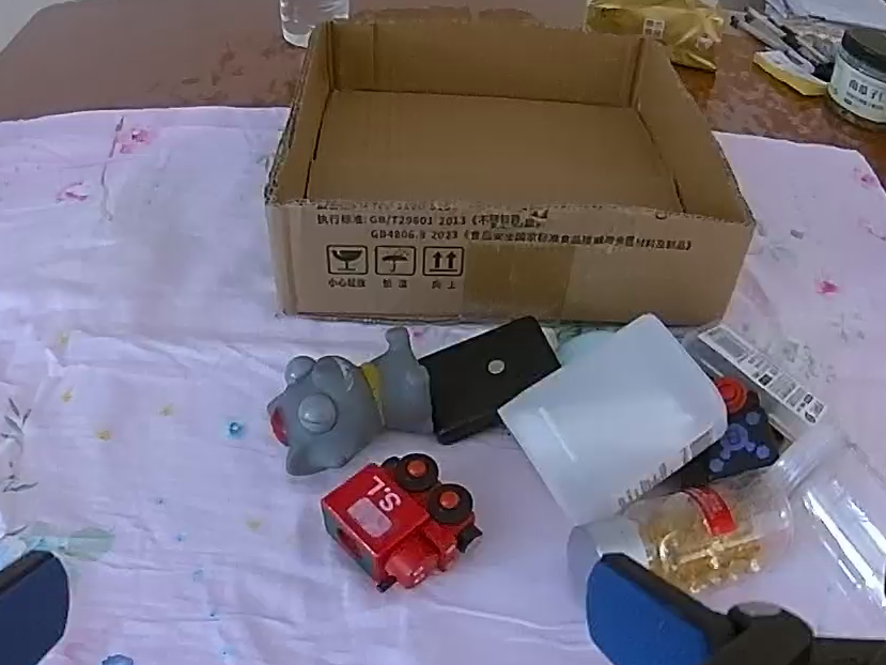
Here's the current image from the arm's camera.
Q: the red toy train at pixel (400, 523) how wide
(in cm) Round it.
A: 5 cm.
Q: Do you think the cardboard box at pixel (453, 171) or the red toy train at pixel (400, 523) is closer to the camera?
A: The red toy train.
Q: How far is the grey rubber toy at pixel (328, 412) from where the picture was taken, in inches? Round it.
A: 14 in.
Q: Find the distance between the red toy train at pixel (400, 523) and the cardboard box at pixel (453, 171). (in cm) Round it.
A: 27 cm.
